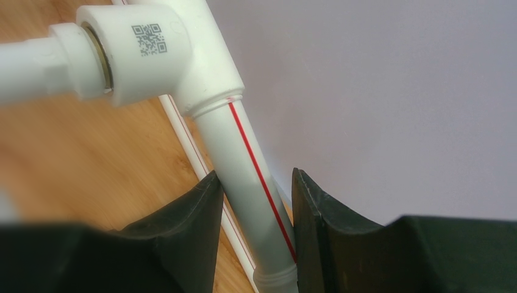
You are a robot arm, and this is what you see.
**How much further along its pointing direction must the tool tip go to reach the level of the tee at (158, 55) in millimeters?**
6 millimeters.

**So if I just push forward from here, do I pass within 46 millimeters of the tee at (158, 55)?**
No.

